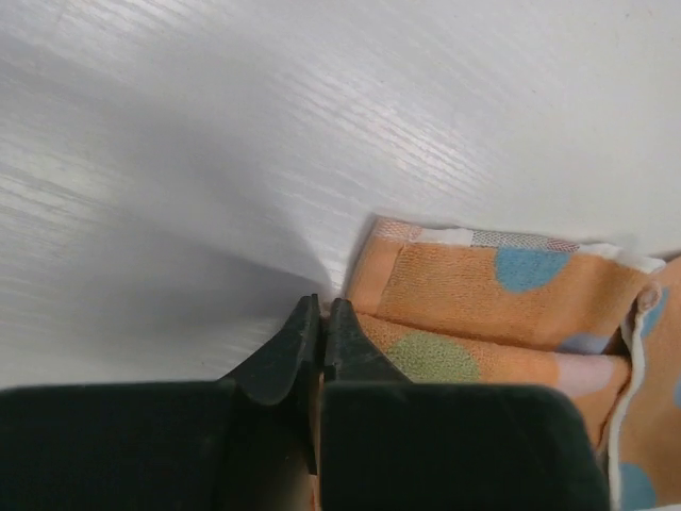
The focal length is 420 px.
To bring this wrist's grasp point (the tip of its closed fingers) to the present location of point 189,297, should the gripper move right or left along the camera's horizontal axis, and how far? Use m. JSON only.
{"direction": "left", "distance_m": 0.044}

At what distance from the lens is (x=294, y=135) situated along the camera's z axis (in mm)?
126

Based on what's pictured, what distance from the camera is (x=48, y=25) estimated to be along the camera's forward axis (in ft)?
0.31

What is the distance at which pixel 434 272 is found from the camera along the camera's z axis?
0.16m

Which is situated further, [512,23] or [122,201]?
[512,23]

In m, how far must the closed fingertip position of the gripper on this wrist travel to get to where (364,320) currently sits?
0.01

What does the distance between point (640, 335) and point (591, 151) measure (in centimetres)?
10.3

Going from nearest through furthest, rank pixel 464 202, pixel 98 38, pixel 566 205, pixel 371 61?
pixel 98 38 < pixel 371 61 < pixel 464 202 < pixel 566 205

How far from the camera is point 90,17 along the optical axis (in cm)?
9.8

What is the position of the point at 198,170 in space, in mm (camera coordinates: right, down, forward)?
(-42, -26, 120)

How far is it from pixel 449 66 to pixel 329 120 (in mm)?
45

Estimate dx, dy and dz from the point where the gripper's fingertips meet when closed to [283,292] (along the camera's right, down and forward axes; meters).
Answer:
(-0.015, -0.006, -0.004)

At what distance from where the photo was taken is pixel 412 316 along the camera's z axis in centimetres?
16.4

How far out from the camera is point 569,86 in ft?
0.51

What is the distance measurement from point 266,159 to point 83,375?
0.294ft

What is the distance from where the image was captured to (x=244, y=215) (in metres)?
0.13

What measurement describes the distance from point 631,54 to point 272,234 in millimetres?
155

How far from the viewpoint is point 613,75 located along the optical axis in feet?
0.53

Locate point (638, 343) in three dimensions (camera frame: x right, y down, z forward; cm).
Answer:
(15.0, 4.2, 21.0)

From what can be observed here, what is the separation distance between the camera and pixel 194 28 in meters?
0.11

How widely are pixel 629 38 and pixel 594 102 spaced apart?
0.03 m

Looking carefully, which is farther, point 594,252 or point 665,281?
point 665,281

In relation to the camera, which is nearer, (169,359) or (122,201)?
(122,201)

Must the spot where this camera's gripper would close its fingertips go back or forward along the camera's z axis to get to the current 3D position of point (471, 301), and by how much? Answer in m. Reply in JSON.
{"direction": "forward", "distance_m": 0.022}

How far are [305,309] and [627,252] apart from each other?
16.1 centimetres

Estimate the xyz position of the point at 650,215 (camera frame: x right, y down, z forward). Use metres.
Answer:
(0.151, -0.023, 0.202)

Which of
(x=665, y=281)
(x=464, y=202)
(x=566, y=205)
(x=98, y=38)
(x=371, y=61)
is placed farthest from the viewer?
(x=665, y=281)
